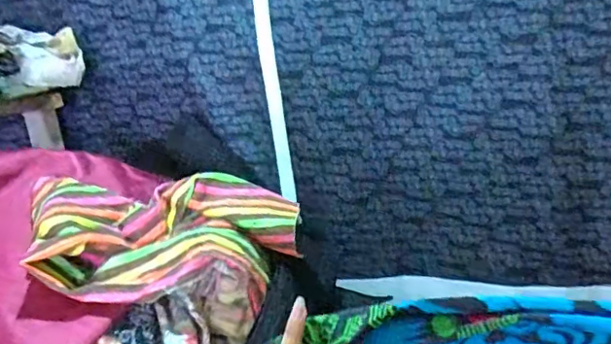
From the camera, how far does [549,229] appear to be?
40.34 inches

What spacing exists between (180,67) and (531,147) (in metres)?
0.68

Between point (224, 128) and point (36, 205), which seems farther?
point (224, 128)

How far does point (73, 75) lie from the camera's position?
1121 mm

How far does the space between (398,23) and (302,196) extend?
0.39 metres

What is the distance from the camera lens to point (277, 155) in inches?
45.12

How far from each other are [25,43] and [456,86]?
33.33 inches

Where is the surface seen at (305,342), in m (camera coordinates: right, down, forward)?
(0.000, 0.126, 0.415)

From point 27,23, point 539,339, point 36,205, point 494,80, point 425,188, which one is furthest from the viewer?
point 27,23

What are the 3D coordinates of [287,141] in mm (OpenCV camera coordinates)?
(-36, -62, 1134)

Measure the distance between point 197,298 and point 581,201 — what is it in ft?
2.29

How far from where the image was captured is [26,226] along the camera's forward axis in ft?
2.55

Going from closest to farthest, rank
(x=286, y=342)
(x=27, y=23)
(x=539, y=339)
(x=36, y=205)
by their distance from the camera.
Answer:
(x=539, y=339) → (x=286, y=342) → (x=36, y=205) → (x=27, y=23)

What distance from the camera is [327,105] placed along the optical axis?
1080 millimetres

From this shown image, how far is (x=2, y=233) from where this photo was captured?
0.76 meters

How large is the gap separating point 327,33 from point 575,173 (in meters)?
0.51

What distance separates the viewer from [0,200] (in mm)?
800

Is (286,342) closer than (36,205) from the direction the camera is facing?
Yes

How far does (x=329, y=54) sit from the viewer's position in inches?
41.43

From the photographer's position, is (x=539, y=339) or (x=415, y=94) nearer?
(x=539, y=339)

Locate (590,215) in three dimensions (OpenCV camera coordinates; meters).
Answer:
(0.511, 0.078, 1.007)

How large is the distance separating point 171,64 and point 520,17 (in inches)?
25.69

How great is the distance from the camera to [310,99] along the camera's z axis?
1.09 metres
